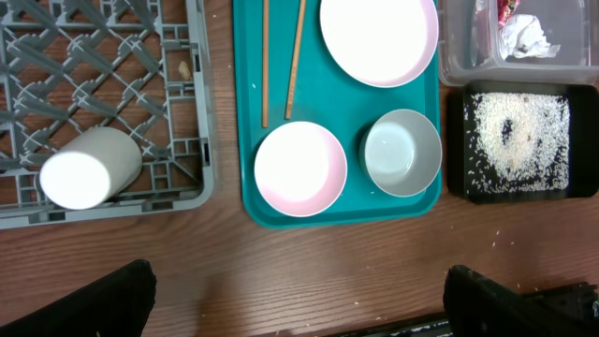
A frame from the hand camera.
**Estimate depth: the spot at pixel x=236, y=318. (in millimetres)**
Around 418 millimetres

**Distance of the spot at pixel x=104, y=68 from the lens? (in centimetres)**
Around 35.4 centimetres

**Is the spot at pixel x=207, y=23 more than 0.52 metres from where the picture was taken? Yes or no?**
No

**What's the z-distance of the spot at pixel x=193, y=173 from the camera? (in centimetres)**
Around 38.9 centimetres

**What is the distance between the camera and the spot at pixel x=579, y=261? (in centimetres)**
Around 55.6 centimetres

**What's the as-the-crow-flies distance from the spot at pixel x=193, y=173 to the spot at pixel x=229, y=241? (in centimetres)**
Around 10.4 centimetres

